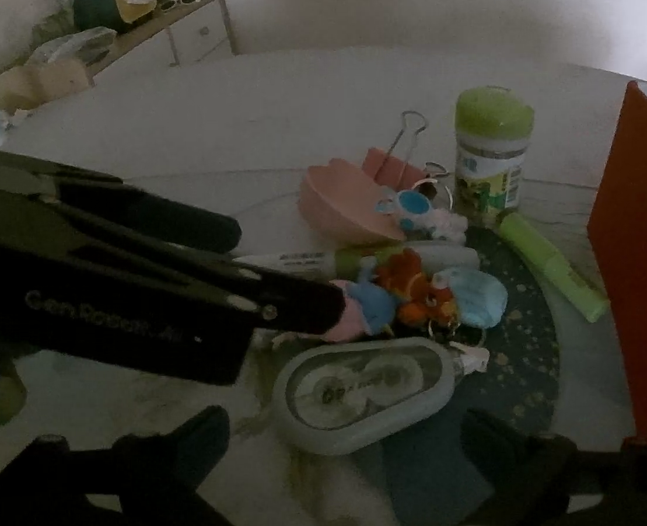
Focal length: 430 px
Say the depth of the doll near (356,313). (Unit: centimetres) 20.2 centimetres
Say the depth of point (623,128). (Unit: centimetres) 18.3 centimetres
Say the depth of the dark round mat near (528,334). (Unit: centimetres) 20.6 centimetres
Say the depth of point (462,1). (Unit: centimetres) 95.2 centimetres
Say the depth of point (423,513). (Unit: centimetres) 15.7 centimetres
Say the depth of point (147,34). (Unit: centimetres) 82.7 centimetres
